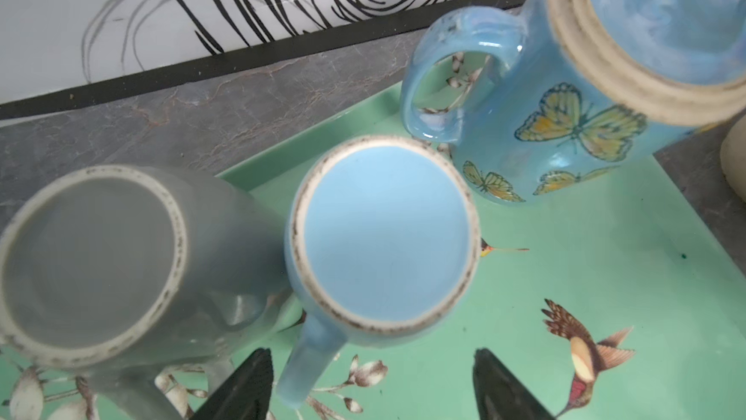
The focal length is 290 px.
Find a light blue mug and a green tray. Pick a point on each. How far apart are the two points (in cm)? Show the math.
Light blue mug: pixel (385, 238), depth ~ 8.7 cm
Green tray: pixel (631, 268), depth ~ 19.7 cm
Difference in the image plane ~ 17.7 cm
Depth difference = 19.7 - 8.7 = 11.0 cm
Distance = sqrt(difference in the image plane**2 + depth difference**2) = sqrt(17.7**2 + 11.0**2) = 20.8 cm
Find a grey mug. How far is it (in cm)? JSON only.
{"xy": [90, 256], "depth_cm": 8.3}
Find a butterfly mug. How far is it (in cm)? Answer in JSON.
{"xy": [589, 114], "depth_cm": 10.6}
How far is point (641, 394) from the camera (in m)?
0.179
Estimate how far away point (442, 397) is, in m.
0.170
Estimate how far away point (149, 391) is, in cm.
9.4
